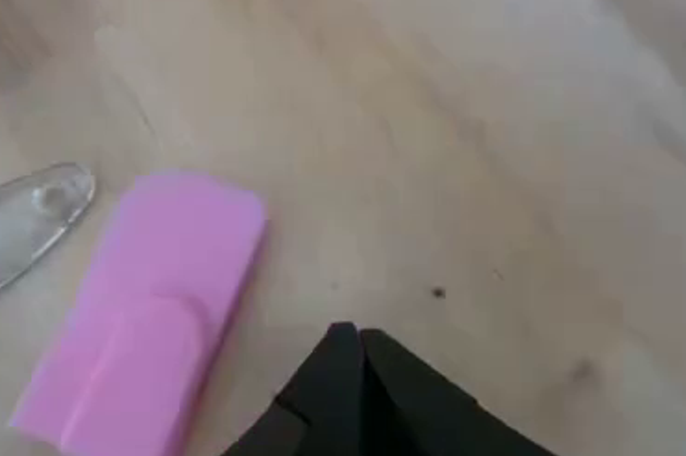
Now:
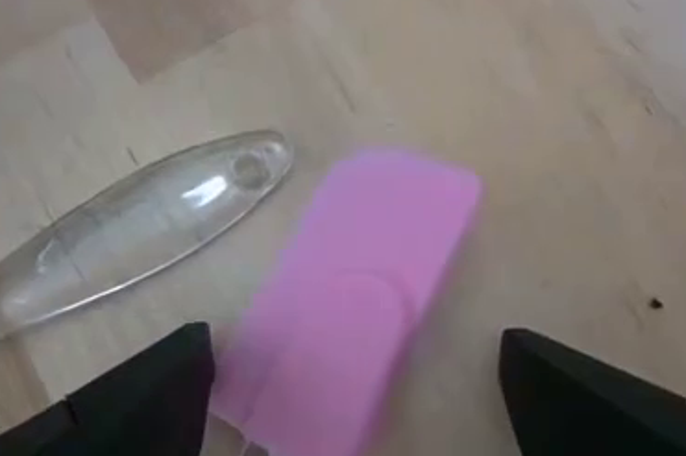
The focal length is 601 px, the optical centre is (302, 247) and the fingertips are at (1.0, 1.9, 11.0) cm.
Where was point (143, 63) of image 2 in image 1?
out of view
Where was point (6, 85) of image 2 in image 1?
out of view
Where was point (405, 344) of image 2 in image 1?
[208, 358]
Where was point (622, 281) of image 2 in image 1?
[408, 272]
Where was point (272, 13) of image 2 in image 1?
[71, 47]
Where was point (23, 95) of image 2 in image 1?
out of view
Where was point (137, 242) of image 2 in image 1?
out of view
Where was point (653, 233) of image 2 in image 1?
[437, 226]
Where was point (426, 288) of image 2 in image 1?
[224, 302]
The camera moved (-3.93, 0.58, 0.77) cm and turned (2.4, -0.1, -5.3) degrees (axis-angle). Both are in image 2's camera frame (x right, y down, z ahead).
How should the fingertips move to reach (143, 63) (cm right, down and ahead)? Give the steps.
Match in image 1: out of view, so can't triangulate
Depth: about 12.0 cm
Right of the camera = (x - centre x) * depth / focal length = (143 - 302) * 12.0 / 601 = -3.2 cm
Down from the camera = (y - centre y) * depth / focal length = (63 - 247) * 12.0 / 601 = -3.7 cm
Offset = (right, down, depth) - fingertips = (-3.2, -3.7, 12.0) - (1.0, 1.9, 11.0) = (-4.2, -5.6, 1.0) cm
Would closing now pinch that exact spot? no
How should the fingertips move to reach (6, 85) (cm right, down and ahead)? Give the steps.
Match in image 1: out of view, so can't triangulate
Depth: about 11.9 cm
Right of the camera = (x - centre x) * depth / focal length = (6 - 302) * 11.9 / 601 = -5.9 cm
Down from the camera = (y - centre y) * depth / focal length = (85 - 247) * 11.9 / 601 = -3.2 cm
Offset = (right, down, depth) - fingertips = (-5.9, -3.2, 11.9) - (1.0, 1.9, 11.0) = (-6.9, -5.1, 0.9) cm
Would closing now pinch that exact spot? no
